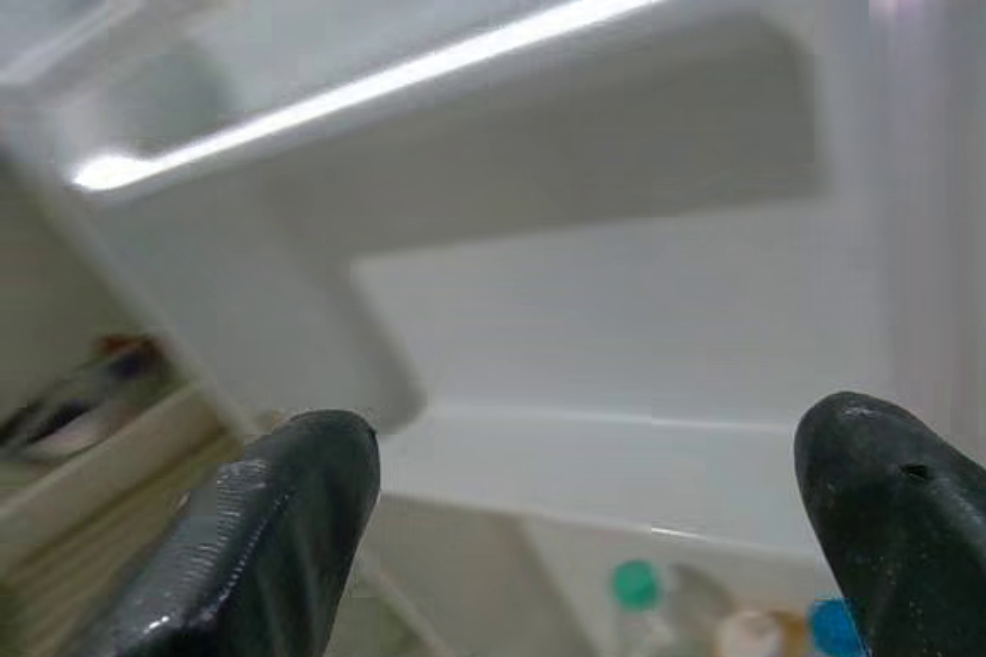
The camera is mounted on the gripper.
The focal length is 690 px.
Width across the teal cap at column 635, row 584, please. Answer in cm. Roughly is fine. Reply in plain English.

The real width of the teal cap at column 635, row 584 is roughly 3 centimeters.

Let me know the depth of the teal cap at column 635, row 584. Answer in cm. Roughly is fine. Reply in plain English.

The teal cap at column 635, row 584 appears at a camera distance of 46 centimeters.

